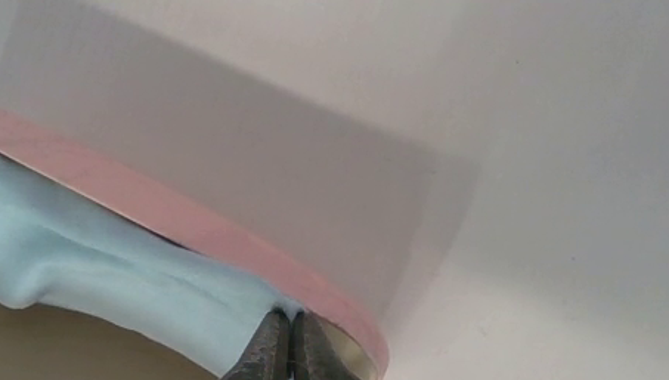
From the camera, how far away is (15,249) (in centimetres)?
17.1

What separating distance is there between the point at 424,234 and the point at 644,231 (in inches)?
2.37

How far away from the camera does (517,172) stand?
18.6 cm

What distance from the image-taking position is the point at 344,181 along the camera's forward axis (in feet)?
0.64

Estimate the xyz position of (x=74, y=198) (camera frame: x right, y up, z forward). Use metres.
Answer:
(-0.068, -0.002, 0.162)

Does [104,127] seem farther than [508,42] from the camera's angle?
Yes

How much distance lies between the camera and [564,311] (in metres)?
0.18

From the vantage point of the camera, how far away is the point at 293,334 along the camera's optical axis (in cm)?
12.4

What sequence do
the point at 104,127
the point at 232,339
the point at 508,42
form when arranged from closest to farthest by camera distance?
1. the point at 232,339
2. the point at 508,42
3. the point at 104,127

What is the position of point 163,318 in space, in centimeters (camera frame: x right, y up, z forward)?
(-4.7, -3.5, 17.0)

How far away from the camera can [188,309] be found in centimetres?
16.5

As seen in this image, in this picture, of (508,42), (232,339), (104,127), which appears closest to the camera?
(232,339)

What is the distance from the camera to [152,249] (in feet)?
0.52

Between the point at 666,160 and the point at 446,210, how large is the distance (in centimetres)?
6.0

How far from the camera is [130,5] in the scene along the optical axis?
0.679 feet

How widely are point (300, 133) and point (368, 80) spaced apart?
0.085 feet

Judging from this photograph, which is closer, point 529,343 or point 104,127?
point 529,343

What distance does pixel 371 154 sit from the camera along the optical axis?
0.19m

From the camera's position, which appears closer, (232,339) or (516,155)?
(232,339)

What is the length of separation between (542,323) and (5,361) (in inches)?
6.40

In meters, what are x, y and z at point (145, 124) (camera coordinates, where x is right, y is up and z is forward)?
(-0.062, 0.021, 0.207)

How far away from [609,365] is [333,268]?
3.34 inches

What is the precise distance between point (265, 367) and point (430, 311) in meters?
0.10
